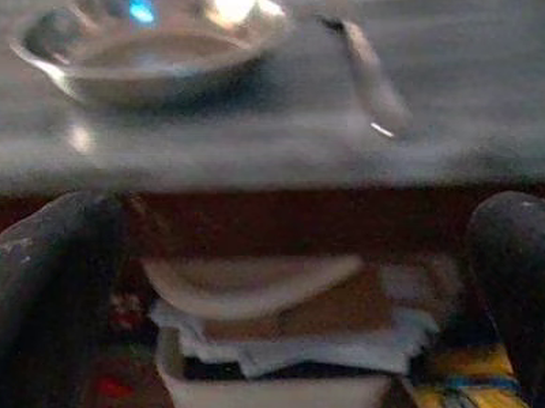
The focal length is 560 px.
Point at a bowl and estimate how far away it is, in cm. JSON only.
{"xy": [138, 44], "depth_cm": 33.1}
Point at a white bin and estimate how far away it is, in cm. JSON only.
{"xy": [329, 400], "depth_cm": 80.6}
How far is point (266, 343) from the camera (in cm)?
72.0
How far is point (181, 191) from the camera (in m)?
0.244
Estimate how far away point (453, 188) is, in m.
0.245
